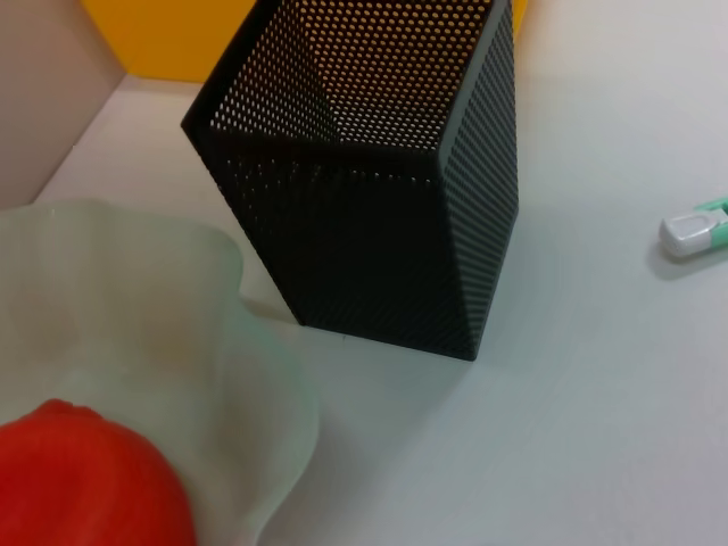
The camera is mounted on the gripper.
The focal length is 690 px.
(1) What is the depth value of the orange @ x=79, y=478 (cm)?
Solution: Close to 19.6cm.
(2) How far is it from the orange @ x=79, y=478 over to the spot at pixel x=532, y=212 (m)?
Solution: They're about 0.188m apart.
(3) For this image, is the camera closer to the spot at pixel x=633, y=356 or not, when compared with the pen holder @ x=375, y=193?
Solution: no
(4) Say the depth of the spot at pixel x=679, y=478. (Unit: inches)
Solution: Its depth is about 8.3in.
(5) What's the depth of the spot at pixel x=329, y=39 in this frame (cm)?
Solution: Its depth is about 23.9cm.
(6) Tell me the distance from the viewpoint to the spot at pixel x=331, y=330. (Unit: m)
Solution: I'd say 0.266m.
